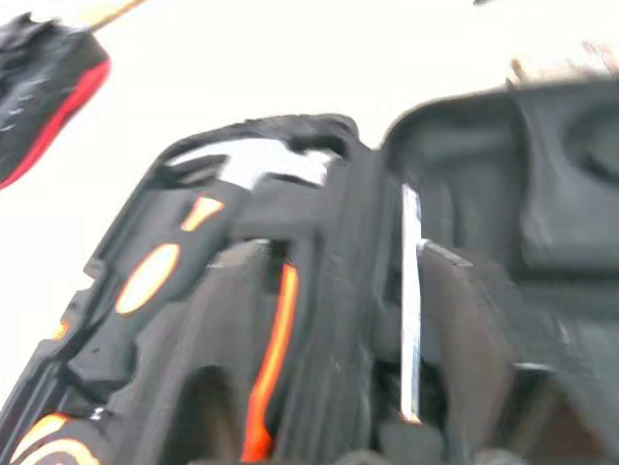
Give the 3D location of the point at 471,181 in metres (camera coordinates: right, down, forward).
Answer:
(0.070, -0.022, 0.174)

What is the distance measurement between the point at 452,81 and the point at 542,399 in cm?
20.9

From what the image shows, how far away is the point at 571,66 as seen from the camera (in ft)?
0.689

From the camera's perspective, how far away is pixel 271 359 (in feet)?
0.483

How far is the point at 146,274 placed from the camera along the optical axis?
0.634ft

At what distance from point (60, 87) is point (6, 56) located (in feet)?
0.145

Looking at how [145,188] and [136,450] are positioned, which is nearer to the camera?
[136,450]

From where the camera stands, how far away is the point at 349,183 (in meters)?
0.188

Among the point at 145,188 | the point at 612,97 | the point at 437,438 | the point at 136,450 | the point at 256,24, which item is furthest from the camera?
the point at 256,24

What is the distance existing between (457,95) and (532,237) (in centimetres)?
8.6

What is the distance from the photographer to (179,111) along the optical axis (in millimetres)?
339

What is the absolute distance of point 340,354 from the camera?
13.9 centimetres

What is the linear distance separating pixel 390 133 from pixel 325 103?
9.0cm

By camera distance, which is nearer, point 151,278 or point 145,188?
point 151,278

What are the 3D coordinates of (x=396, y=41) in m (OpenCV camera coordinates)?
(0.063, -0.139, 0.289)

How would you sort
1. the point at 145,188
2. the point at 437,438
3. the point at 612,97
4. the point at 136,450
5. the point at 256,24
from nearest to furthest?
the point at 136,450 < the point at 437,438 < the point at 612,97 < the point at 145,188 < the point at 256,24

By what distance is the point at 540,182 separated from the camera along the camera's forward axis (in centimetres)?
16.0

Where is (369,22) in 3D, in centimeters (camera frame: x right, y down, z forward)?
(4.8, -16.7, 31.8)

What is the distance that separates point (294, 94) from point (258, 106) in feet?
0.095

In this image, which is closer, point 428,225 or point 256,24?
point 428,225

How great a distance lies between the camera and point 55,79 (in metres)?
0.362

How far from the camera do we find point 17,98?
341mm

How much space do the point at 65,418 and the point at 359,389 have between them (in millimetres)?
120
